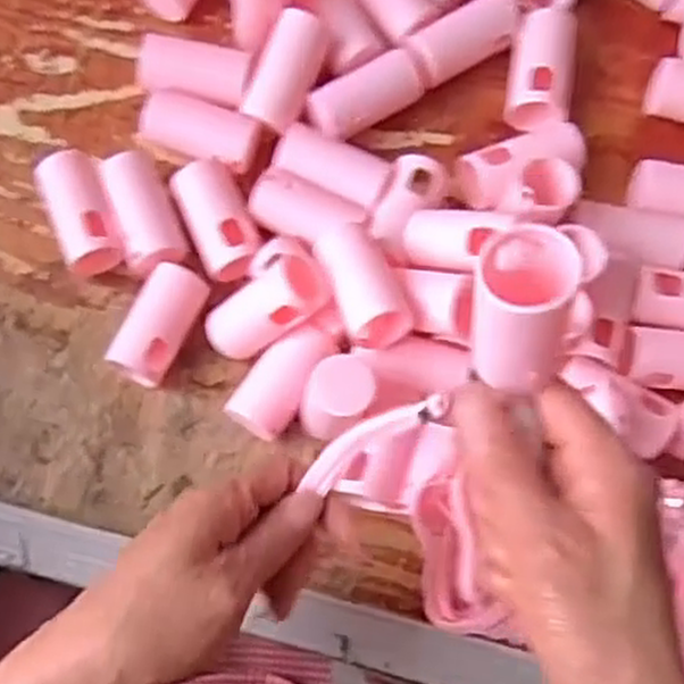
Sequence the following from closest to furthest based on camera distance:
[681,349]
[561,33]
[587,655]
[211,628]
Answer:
1. [587,655]
2. [211,628]
3. [681,349]
4. [561,33]

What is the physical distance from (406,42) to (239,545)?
332 millimetres

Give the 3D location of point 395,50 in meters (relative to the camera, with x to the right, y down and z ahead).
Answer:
(0.028, -0.159, 0.528)

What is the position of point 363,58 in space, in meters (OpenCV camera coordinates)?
(0.010, -0.159, 0.538)

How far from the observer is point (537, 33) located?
55.5cm

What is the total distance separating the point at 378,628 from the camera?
1.445 ft

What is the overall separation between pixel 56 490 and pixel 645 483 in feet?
0.99

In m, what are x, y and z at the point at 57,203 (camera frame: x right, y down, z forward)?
(-0.156, -0.074, 0.486)

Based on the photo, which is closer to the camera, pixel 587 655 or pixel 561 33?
pixel 587 655

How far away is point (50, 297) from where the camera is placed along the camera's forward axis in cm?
49.7

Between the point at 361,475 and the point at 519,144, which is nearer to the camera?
the point at 361,475

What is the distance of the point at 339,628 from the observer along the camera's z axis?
439mm

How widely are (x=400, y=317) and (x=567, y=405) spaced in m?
0.15

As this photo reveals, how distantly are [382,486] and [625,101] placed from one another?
28.9 centimetres

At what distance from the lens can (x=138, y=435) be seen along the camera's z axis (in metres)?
0.48

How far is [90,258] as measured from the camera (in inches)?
19.73

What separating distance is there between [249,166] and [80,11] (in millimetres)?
154

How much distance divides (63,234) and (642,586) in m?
0.35

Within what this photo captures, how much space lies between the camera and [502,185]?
512mm

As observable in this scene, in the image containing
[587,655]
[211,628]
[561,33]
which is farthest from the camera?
[561,33]

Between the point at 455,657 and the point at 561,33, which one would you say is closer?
the point at 455,657

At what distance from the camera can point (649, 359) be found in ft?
1.64

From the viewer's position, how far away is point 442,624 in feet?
1.43
